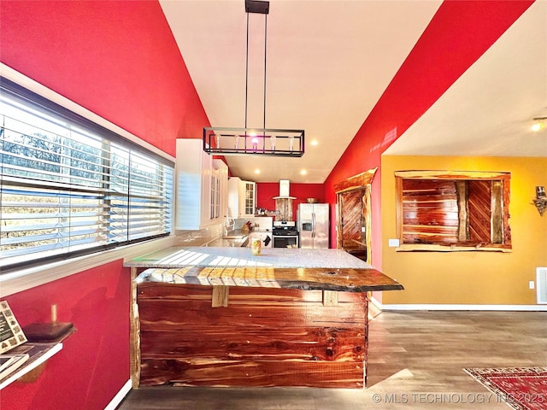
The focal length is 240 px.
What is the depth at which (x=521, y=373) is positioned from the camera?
2207mm

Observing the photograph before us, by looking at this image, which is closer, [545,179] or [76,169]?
[76,169]

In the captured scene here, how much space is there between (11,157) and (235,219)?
5.76 meters

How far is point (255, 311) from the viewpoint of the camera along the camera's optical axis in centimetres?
196

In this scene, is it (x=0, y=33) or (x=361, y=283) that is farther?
(x=361, y=283)

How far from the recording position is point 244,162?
6.12 meters

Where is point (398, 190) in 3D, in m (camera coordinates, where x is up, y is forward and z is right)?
(0.21, 3.55, 1.86)

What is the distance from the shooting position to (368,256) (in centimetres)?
392

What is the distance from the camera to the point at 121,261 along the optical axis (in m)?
1.77

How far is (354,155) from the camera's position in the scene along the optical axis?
480 centimetres

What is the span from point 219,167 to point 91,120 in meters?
2.12

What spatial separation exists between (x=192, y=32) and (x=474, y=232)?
4835mm

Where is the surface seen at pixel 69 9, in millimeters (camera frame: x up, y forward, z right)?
(1014, 1244, -1059)

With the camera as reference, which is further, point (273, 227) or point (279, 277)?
point (273, 227)

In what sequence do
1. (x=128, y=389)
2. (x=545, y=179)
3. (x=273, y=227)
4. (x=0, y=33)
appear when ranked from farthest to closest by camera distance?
(x=273, y=227) → (x=545, y=179) → (x=128, y=389) → (x=0, y=33)

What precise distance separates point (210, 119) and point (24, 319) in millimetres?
3794

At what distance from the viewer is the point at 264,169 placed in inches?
256

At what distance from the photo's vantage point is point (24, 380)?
1.05 m

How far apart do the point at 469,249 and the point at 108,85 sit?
4703mm

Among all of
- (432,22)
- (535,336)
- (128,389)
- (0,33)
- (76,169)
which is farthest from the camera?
(535,336)

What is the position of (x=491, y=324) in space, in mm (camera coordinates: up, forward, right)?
(-1578, 3170, 2890)

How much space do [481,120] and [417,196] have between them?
4.70ft

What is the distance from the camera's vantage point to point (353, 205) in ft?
18.2
